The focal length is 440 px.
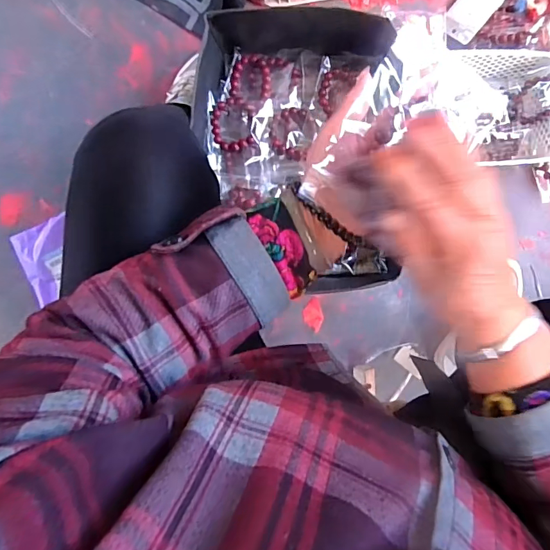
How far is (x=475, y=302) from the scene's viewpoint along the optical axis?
0.858 feet

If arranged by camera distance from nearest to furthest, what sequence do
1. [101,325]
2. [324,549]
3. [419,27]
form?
[324,549] < [101,325] < [419,27]

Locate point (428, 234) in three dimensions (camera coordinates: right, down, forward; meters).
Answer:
(0.094, -0.026, 0.254)

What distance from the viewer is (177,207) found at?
0.41 metres

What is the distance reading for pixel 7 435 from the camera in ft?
0.67

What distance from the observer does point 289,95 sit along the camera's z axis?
0.71 m

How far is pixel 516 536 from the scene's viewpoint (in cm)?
25.6

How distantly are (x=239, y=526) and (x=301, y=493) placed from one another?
3.4cm

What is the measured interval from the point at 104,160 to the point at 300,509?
308 mm

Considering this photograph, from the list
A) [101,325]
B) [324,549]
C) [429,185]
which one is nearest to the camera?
[324,549]

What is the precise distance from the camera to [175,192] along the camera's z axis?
1.334 feet

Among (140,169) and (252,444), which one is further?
(140,169)

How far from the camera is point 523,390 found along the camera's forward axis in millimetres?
275

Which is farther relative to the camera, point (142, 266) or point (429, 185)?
point (142, 266)

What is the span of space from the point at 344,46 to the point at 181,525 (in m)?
0.69

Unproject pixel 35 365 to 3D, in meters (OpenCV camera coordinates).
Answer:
(-0.128, 0.046, 0.274)

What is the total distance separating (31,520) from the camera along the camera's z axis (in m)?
0.17

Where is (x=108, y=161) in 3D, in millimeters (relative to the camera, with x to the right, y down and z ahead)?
(-138, -100, 385)

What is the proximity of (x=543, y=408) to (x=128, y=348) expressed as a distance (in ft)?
0.89

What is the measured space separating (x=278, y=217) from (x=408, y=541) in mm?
211

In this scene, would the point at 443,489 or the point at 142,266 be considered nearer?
the point at 443,489

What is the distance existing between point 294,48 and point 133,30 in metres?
0.34

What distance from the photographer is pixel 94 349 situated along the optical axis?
30.1 centimetres
